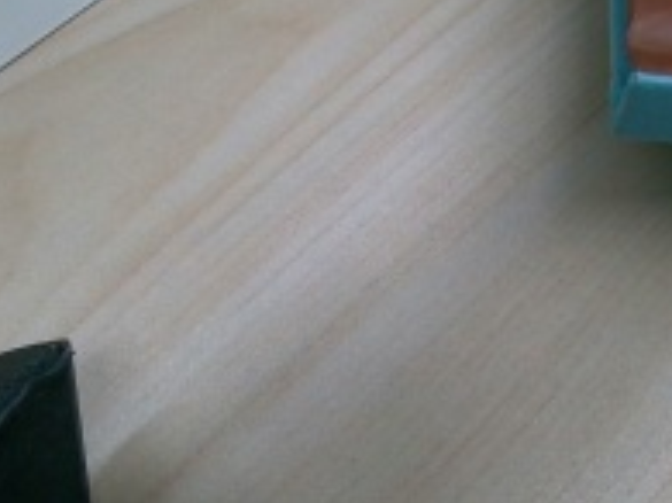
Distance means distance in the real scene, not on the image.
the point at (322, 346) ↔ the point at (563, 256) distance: 1.5 inches
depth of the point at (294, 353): 4.1 inches
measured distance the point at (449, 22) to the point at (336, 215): 1.8 inches
